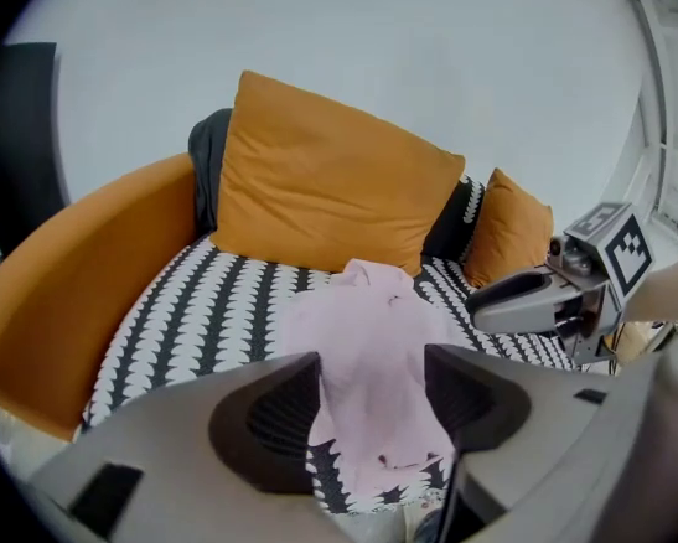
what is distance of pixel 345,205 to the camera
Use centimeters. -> ~32.2 centimeters
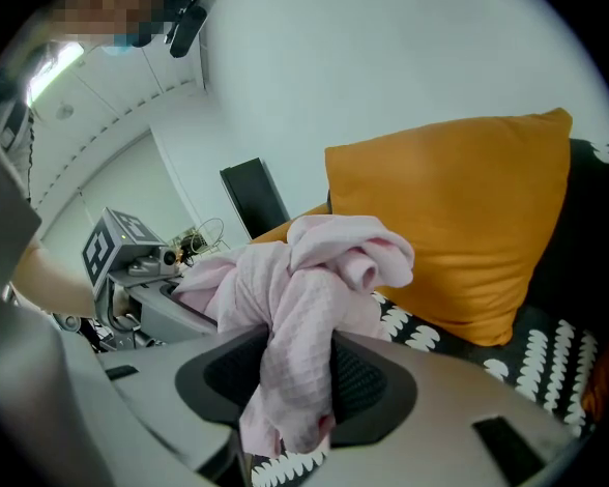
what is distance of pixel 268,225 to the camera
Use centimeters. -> ~146.0 centimeters
